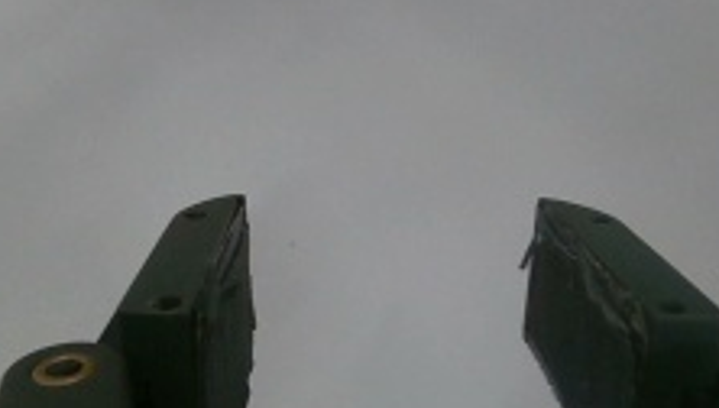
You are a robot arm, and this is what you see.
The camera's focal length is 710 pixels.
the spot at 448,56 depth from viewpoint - 25 centimeters.
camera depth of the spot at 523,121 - 24 centimeters.
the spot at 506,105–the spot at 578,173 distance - 3 centimeters.
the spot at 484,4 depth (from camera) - 26 centimeters.
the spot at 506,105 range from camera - 24 centimeters.
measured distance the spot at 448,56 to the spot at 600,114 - 6 centimeters.
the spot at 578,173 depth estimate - 24 centimeters.
